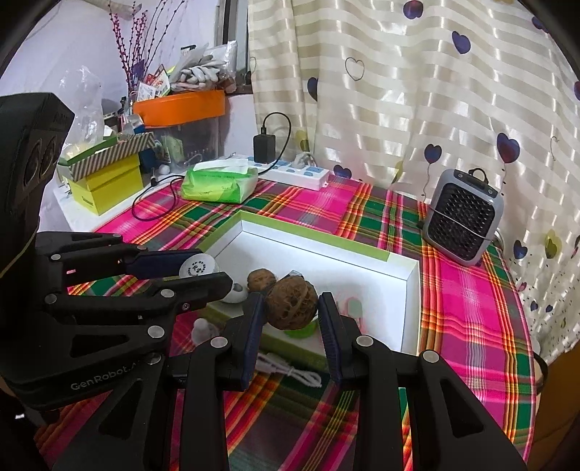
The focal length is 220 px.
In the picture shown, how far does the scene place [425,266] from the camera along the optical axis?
10.96 inches

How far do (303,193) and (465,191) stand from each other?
0.973 feet

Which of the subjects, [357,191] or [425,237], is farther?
[357,191]

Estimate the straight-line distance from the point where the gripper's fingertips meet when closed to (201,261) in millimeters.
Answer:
64

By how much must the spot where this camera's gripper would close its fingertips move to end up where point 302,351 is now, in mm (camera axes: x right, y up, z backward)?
(9, -44, -24)

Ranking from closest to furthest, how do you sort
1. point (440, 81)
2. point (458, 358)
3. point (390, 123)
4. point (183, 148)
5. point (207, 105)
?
1. point (458, 358)
2. point (440, 81)
3. point (390, 123)
4. point (207, 105)
5. point (183, 148)

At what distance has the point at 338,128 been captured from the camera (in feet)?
1.435

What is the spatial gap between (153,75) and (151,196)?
0.354 meters

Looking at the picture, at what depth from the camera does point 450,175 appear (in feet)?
0.831

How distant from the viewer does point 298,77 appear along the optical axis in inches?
15.65

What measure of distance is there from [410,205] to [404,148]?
0.125 metres

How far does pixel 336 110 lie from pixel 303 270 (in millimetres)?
359

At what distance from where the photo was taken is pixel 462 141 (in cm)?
31.8

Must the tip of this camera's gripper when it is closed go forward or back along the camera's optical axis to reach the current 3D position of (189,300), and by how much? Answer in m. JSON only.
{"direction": "back", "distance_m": 0.023}

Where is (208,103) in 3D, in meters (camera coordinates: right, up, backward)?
(-0.205, 0.359, -0.465)

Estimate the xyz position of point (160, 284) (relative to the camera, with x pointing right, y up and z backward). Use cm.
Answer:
(-6.7, -2.1, -10.1)

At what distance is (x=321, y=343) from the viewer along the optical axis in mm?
189

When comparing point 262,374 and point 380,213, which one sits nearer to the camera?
point 262,374

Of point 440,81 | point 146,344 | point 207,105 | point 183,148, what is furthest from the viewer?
point 183,148

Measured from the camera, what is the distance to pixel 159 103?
15.42 inches

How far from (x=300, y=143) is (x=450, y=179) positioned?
0.359 meters

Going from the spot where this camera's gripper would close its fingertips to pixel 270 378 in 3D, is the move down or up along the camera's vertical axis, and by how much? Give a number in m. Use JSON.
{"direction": "down", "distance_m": 0.077}

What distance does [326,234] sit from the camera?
0.869ft

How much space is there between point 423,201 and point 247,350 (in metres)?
0.523

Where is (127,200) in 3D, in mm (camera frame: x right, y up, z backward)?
(-367, 97, -407)

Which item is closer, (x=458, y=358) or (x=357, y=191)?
(x=458, y=358)

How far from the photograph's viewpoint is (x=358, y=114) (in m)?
0.398
